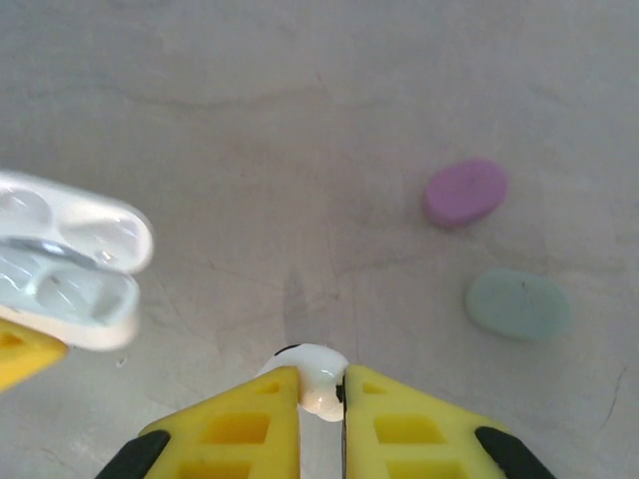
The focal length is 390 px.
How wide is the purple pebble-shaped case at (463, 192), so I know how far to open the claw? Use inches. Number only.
1.7
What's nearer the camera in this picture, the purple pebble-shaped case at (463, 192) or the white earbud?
white earbud
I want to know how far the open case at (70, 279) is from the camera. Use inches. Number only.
4.8
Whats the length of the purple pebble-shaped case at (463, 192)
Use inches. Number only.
2.4
